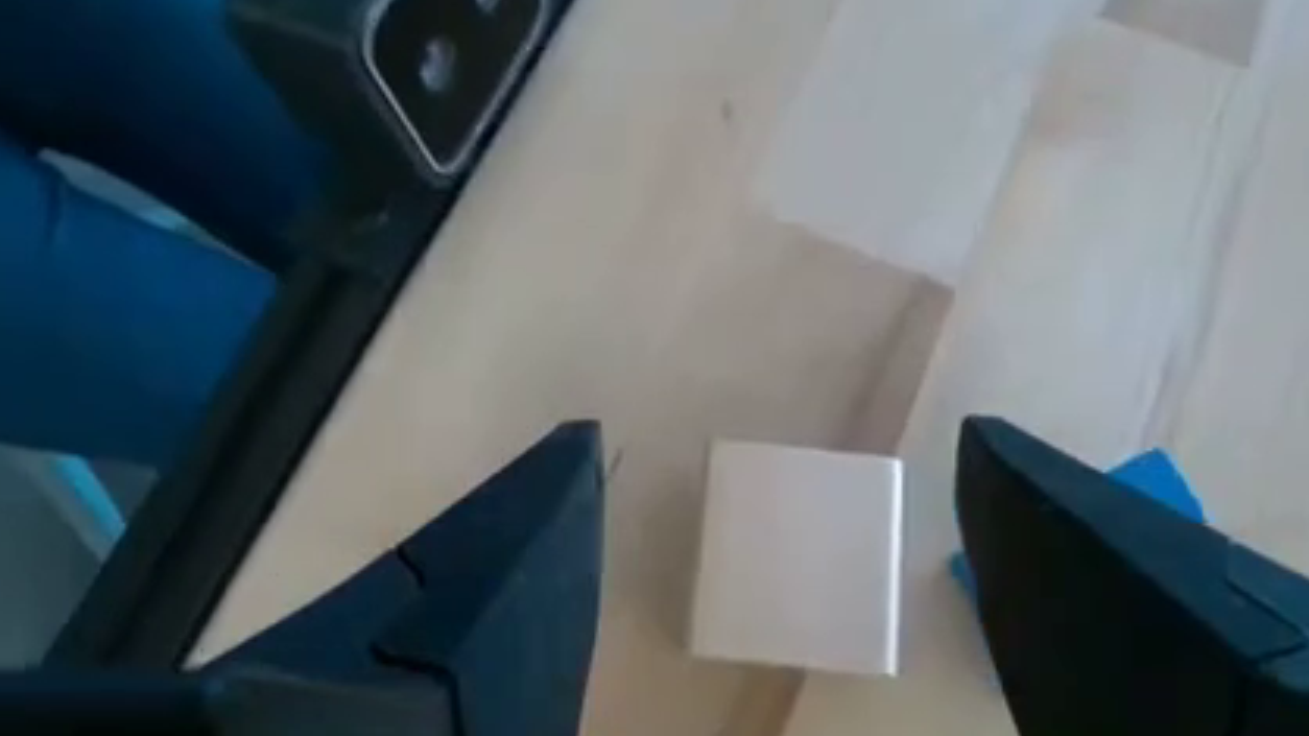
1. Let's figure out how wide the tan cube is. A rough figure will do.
About 0.03m
